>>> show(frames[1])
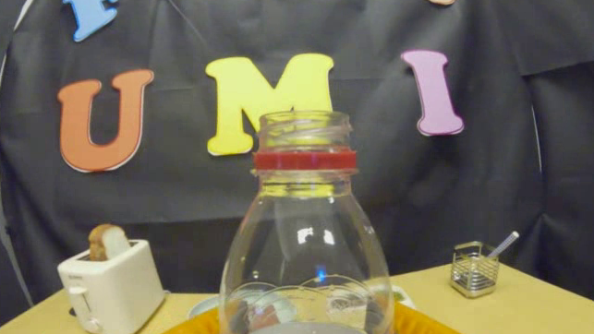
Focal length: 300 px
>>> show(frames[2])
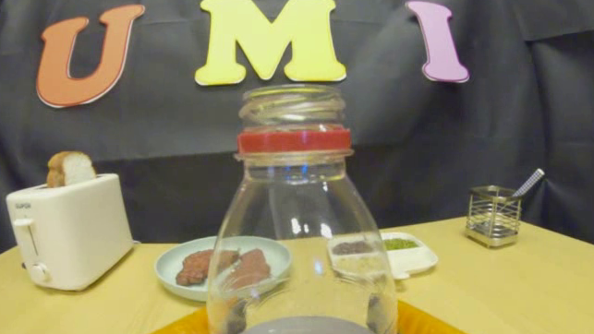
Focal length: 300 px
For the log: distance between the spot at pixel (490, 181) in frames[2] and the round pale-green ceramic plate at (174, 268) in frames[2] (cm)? 83.5cm.
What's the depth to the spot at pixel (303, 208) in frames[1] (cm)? 8.5cm.
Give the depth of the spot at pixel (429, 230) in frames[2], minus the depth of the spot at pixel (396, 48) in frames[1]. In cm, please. -23.6cm.
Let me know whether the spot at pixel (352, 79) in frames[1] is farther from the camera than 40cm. Yes.
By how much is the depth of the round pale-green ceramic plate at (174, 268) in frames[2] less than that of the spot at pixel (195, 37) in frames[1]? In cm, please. 36.3cm.
